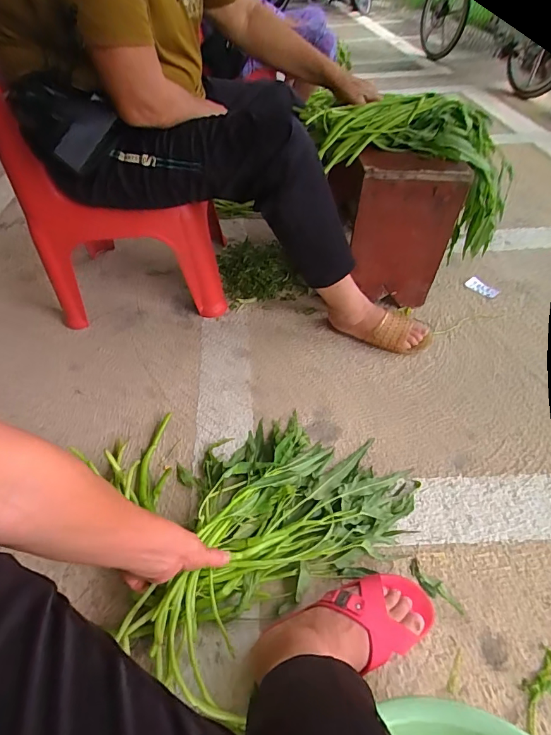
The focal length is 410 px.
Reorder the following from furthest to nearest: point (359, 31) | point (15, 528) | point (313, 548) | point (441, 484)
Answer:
1. point (359, 31)
2. point (441, 484)
3. point (313, 548)
4. point (15, 528)

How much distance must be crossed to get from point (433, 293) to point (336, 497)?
582 mm

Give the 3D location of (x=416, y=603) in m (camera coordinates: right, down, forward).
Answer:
(0.188, 0.314, 0.544)

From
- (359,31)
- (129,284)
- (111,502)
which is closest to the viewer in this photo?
(111,502)

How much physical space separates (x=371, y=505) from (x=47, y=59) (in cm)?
83.2

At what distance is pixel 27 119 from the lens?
679 millimetres

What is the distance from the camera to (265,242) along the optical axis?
1220 mm

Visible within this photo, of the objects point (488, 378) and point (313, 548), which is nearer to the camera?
point (313, 548)

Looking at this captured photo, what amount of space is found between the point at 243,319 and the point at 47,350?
489 millimetres

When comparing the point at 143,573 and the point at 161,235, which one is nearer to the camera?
the point at 143,573

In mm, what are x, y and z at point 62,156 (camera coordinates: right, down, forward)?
(-355, -351, 681)

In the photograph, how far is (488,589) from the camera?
564 millimetres

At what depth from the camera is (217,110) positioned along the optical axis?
735mm

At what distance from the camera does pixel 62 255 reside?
95.7cm

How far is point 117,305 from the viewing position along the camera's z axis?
1.103 m

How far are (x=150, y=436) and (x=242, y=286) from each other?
0.481m

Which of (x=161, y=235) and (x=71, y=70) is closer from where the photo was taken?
(x=71, y=70)

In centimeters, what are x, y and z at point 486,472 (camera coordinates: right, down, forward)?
(35.0, 17.4, 68.0)

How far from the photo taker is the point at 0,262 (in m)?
1.251

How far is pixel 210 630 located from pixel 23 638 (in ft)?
1.370

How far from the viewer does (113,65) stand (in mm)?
568

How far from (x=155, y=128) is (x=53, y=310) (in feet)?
2.029

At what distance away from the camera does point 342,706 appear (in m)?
0.313
